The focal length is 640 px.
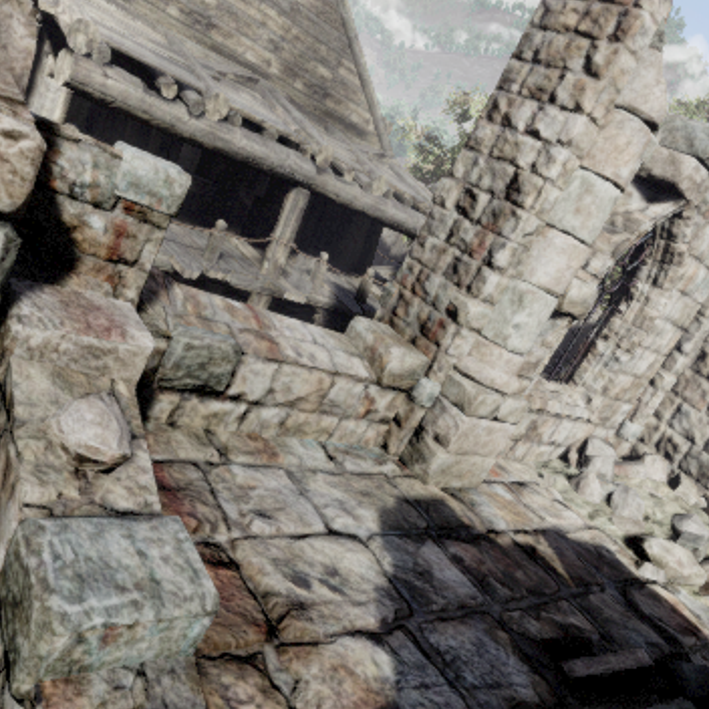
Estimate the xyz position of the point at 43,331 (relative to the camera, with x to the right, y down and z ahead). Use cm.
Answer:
(-165, -11, 346)

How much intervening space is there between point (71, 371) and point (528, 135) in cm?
507

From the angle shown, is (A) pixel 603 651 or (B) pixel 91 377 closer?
(B) pixel 91 377

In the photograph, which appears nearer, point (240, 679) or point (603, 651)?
point (240, 679)

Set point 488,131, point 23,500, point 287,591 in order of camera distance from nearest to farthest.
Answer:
point 23,500, point 287,591, point 488,131

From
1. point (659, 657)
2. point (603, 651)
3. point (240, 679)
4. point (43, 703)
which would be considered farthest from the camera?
point (659, 657)

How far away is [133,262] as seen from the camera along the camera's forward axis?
4499 millimetres

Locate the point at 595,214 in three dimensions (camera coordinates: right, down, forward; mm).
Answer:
(2436, -1395, 6568)

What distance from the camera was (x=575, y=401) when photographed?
974 cm

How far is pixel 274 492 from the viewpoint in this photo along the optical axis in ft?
17.8

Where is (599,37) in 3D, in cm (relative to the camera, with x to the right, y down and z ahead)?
(233, -299, 626)

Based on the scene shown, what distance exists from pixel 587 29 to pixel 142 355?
5339 millimetres

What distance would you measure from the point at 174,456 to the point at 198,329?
3.60 feet

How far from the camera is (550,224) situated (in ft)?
21.8

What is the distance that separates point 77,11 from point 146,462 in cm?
792

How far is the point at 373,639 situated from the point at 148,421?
2.65 metres

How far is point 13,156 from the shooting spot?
9.78 ft

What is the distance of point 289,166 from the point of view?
11.8 metres

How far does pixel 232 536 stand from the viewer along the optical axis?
461 centimetres

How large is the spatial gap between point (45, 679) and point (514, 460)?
7775mm

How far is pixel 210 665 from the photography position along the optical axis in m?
3.48

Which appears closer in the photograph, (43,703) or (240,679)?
(43,703)

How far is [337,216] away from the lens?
1814cm
